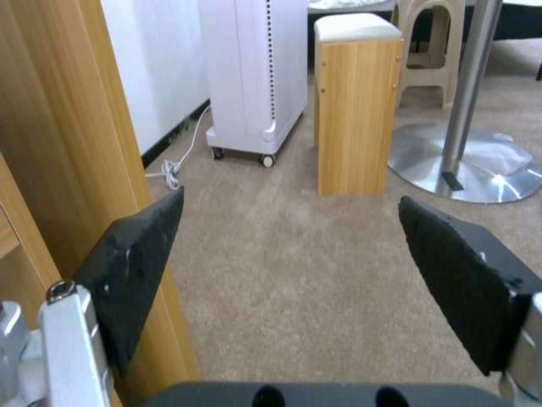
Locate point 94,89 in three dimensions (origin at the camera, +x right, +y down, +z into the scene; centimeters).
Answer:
(-17.6, -8.6, 27.3)

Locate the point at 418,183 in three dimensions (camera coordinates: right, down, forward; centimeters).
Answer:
(52.2, -5.3, 97.3)

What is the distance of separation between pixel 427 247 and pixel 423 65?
5.619ft

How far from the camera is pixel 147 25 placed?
122.9 centimetres

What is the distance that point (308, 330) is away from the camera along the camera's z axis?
635 millimetres

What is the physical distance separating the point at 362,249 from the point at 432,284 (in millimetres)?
730

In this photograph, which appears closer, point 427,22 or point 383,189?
point 383,189

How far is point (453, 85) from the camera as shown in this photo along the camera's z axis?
1.471 m

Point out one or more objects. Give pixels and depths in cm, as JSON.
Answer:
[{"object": "wooden stool", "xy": [358, 107], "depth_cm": 85.4}, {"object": "wooden panel", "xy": [68, 141], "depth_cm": 30.8}, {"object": "white cabinet", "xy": [254, 73], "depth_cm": 102.9}]

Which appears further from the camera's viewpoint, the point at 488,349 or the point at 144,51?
the point at 144,51

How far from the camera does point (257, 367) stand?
0.586 m

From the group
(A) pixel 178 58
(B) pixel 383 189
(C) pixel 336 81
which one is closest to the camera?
(C) pixel 336 81

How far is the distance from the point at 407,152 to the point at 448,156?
146 mm

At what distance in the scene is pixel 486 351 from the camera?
80mm

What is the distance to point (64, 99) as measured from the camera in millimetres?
283

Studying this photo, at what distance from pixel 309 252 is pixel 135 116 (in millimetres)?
893

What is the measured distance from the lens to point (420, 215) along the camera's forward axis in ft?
0.342

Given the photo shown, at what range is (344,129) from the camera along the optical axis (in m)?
0.888
